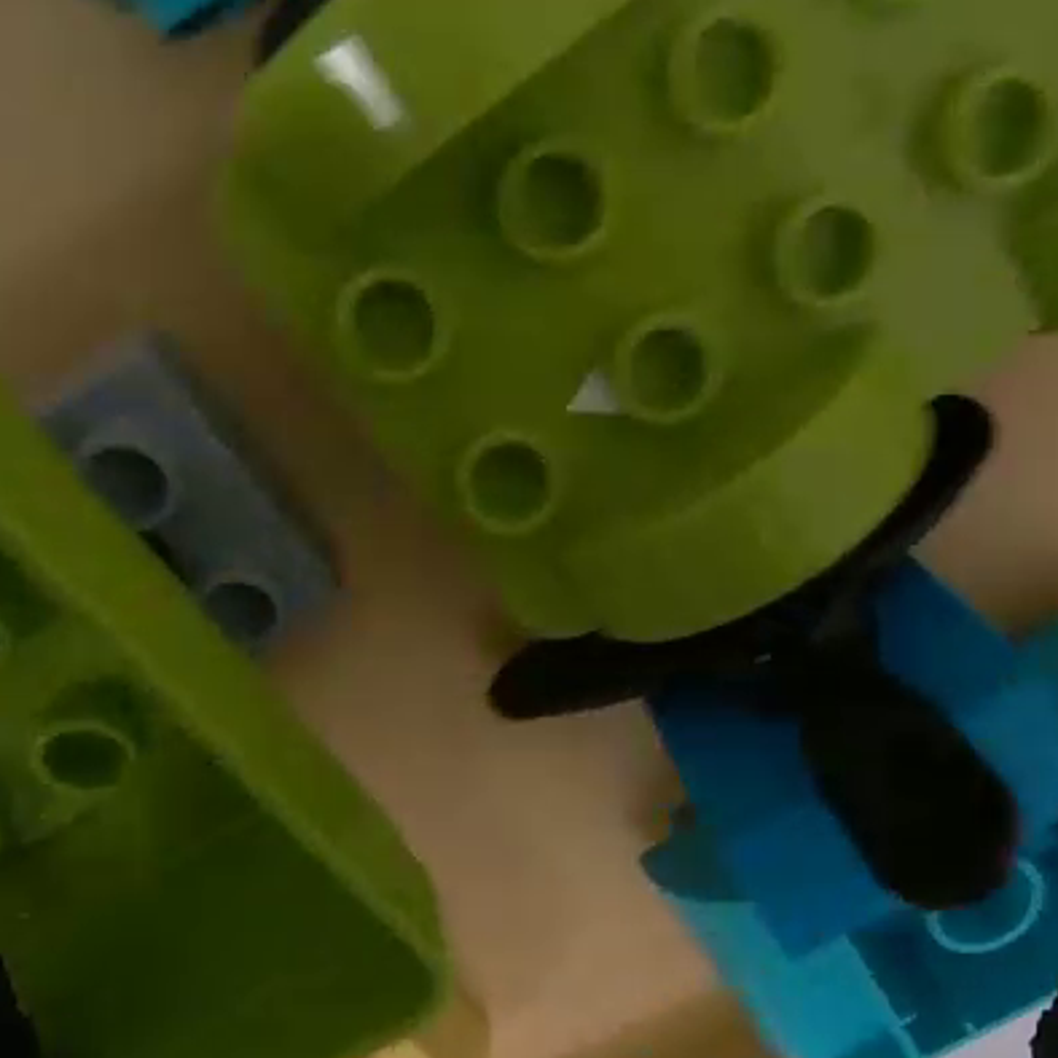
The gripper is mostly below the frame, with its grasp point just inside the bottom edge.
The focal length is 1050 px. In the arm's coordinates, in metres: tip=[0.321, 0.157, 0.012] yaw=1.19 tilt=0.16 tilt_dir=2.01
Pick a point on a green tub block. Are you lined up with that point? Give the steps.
Green tub block: pixel (210, 876)
Where the gripper would land: (497, 826)
Offset right in the image ≈ -0.030 m
Offset up in the image ≈ 0.006 m, ignoring height (the point only appears below the landing spot because of the viewpoint)
Image right, in the arm's axes = (cos(yaw), sin(yaw)) = (cos(1.19), sin(1.19)) = (0.372, 0.928)
Image up, in the arm's axes = (-sin(yaw), cos(yaw)) = (-0.928, 0.372)
Move = offset right × image right + offset up × image up = -0.030 × (0.372, 0.928) + 0.006 × (-0.928, 0.372) = (-0.017, -0.026) m
Target = tip + move = (0.321, 0.157) + (-0.017, -0.026) = (0.304, 0.131) m
Distance to move = √((-0.017)² + (-0.026)²) = 0.031 m
Lined up (within 0.02 m)? 0.031 ≥ 0.02, so no
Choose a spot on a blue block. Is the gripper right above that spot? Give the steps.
Blue block: pixel (761, 825)
Where the gripper would land: (497, 826)
Offset right in the image ≈ 0.021 m
Offset up in the image ≈ 0.017 m
Image right, in the arm's axes = (cos(yaw), sin(yaw)) = (cos(1.19), sin(1.19)) = (0.372, 0.928)
Image up, in the arm's axes = (-sin(yaw), cos(yaw)) = (-0.928, 0.372)
Move = offset right × image right + offset up × image up = 0.021 × (0.372, 0.928) + 0.017 × (-0.928, 0.372) = (-0.008, 0.026) m
Target = tip + move = (0.321, 0.157) + (-0.008, 0.026) = (0.313, 0.183) m
Distance to move = √((-0.008)² + 0.026²) = 0.027 m
Lined up (within 0.02 m)? 0.027 ≥ 0.02, so no
